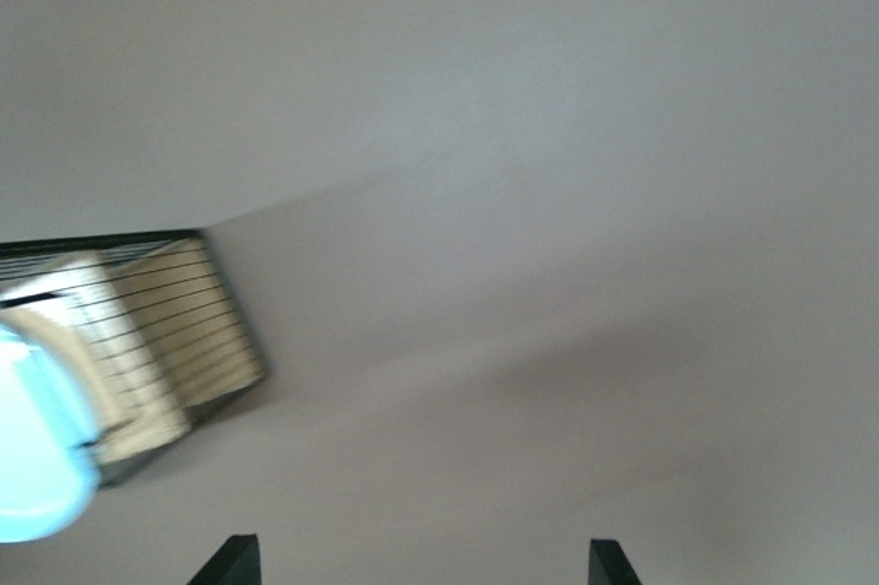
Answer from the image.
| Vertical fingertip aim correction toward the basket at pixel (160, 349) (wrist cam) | Up. |
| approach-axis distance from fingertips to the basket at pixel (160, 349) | 27.4 cm. |
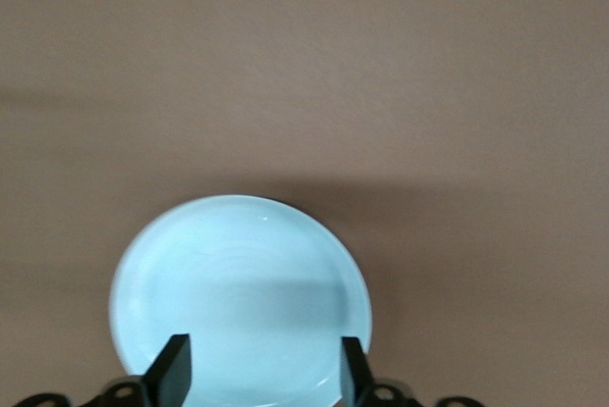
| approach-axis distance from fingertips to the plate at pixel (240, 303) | 13.0 cm. |
